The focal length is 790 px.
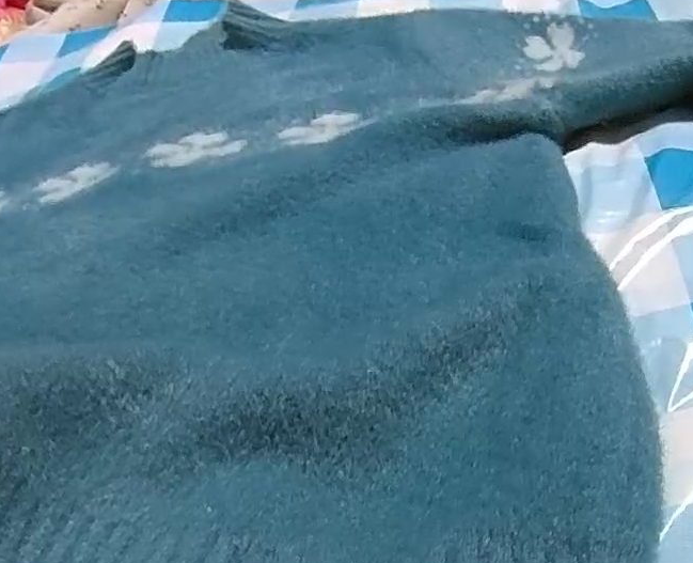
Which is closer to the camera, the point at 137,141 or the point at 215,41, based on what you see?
the point at 137,141

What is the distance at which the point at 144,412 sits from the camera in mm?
222

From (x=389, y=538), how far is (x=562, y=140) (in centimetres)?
26.4

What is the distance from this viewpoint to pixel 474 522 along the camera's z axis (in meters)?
0.190

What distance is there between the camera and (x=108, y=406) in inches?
8.76

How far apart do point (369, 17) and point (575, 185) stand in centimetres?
23.2

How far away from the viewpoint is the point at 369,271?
0.305m

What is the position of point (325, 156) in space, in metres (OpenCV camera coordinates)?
(-0.009, -0.060, 0.379)

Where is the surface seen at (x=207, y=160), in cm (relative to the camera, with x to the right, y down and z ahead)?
(-7.0, -6.4, 41.4)

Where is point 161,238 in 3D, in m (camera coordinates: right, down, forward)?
(-0.080, -0.020, 0.347)

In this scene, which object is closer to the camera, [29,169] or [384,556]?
[384,556]

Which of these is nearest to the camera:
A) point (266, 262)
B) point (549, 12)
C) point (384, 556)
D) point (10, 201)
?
point (384, 556)

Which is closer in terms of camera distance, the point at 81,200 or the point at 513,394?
the point at 513,394

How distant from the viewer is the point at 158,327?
0.298m

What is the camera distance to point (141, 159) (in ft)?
1.433

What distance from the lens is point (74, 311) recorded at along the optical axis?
320mm

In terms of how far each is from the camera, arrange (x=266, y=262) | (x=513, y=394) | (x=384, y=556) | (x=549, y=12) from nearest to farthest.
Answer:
(x=384, y=556)
(x=513, y=394)
(x=266, y=262)
(x=549, y=12)

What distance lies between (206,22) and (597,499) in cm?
55.4

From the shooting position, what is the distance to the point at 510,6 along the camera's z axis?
56.3 centimetres

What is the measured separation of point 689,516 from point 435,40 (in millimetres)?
364

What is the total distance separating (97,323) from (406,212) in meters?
0.135

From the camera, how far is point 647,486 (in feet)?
0.615

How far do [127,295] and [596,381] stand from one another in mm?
191
